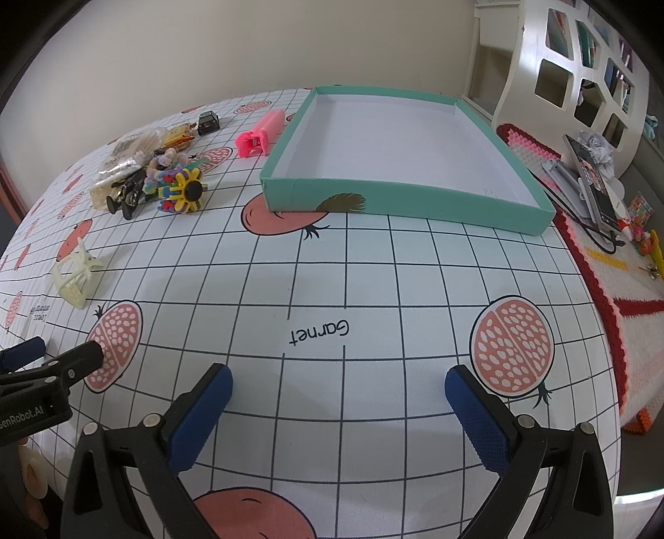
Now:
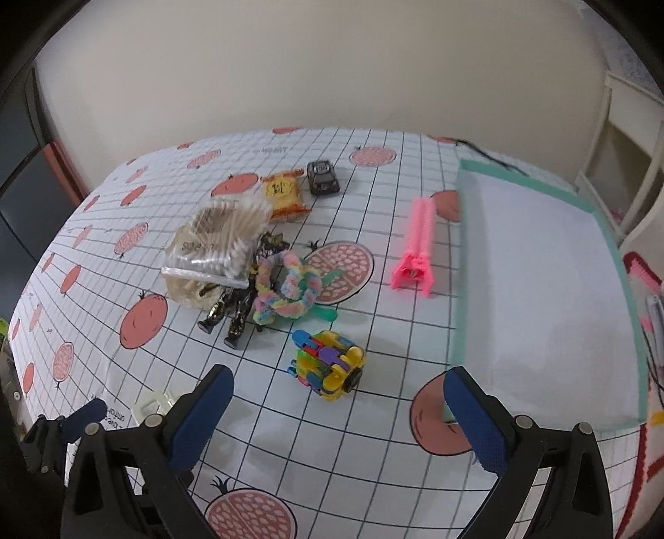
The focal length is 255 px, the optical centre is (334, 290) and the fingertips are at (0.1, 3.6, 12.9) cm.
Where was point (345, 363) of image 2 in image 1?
[186, 173]
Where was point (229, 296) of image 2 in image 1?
[129, 183]
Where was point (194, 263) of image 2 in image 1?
[110, 171]
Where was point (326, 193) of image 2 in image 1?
[209, 130]
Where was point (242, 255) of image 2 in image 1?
[140, 157]
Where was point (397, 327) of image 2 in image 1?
[240, 174]
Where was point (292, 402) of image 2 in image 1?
[159, 231]
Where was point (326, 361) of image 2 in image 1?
[173, 175]
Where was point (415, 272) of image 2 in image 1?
[255, 141]
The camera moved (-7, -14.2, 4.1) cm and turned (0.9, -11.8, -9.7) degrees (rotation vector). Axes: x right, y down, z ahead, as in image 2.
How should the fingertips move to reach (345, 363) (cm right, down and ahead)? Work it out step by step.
Match in image 1: (186, 173)
Lens distortion: too large to triangulate
Depth: about 13.9 cm
Right of the camera = (x - centre x) * depth / focal length = (345 - 334) * 13.9 / 255 = 0.6 cm
Down from the camera = (y - centre y) * depth / focal length = (363 - 290) * 13.9 / 255 = 4.0 cm
Offset = (right, down, depth) - fingertips = (0.6, 4.0, 13.9) - (0.1, 3.6, 12.9) = (0.5, 0.4, 1.0) cm
If I closed now, would that point be between the fingertips? maybe
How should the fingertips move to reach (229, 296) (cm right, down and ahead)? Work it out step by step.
Match in image 1: (129, 183)
Lens distortion: too large to triangulate
Depth: about 18.2 cm
Right of the camera: about -7.9 cm
Down from the camera: about 0.5 cm
Offset = (right, down, depth) - fingertips = (-7.9, 0.5, 18.2) - (0.1, 3.6, 12.9) = (-8.0, -3.1, 5.3) cm
If I closed now, would that point be between the fingertips? no
